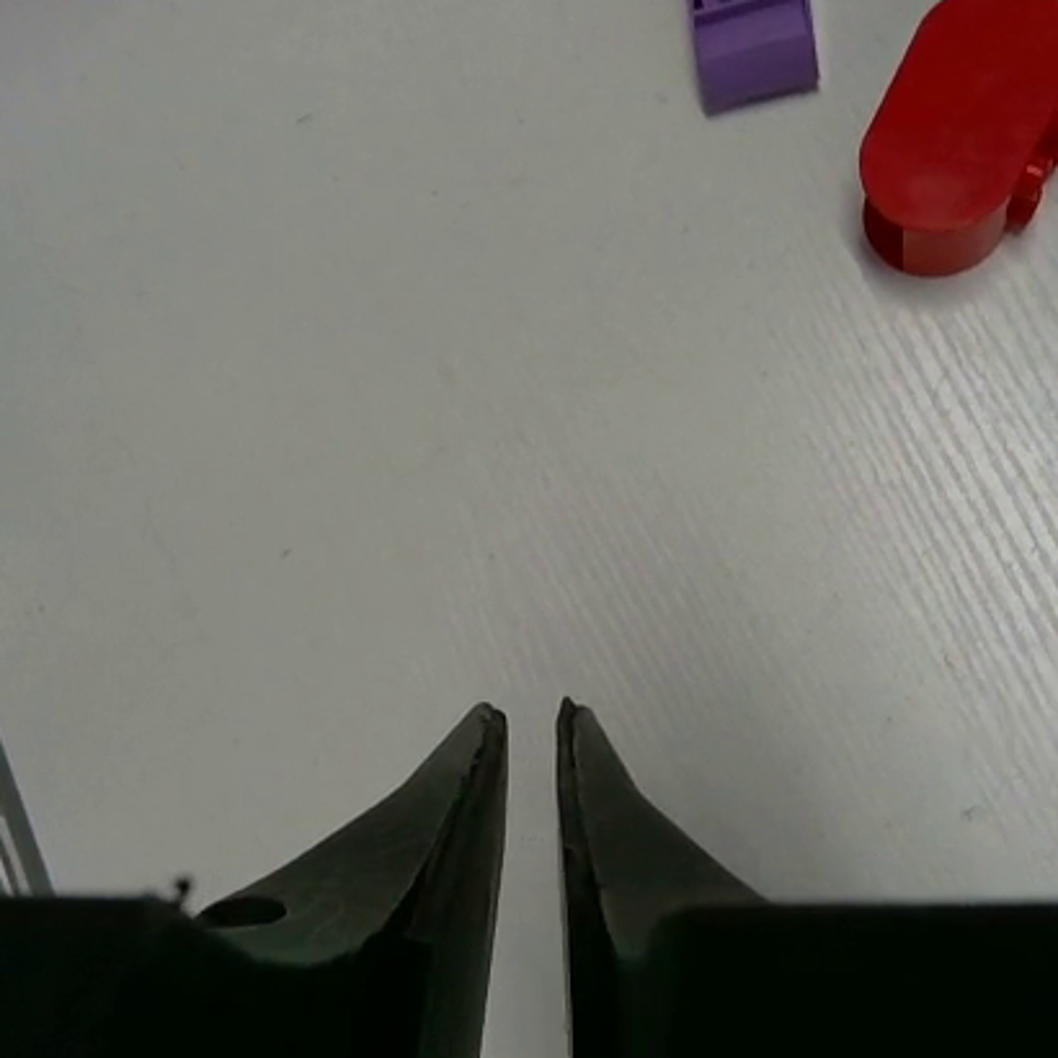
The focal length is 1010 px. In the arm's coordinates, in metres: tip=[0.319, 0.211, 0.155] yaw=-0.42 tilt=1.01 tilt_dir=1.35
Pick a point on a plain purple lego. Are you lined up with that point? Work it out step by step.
Plain purple lego: pixel (754, 27)
Going straight down, the gripper lands at: (703, 722)
Error right in the image ≈ 0.020 m
Error up in the image ≈ 0.185 m
Image right, in the arm's axes = (cos(yaw), sin(yaw)) = (cos(-0.42), sin(-0.42)) = (0.913, -0.408)
Image up, in the arm's axes = (-sin(yaw), cos(yaw)) = (0.408, 0.913)
Move = error right · image right + error up · image up = 0.020 · (0.913, -0.408) + 0.185 · (0.408, 0.913) = (0.094, 0.161) m
Goal = tip + move = (0.319, 0.211) + (0.094, 0.161) = (0.413, 0.372) m
Length of the move = √(0.094² + 0.161²) = 0.186 m
Lined up (within 0.02 m)? 0.186 ≥ 0.02, so no
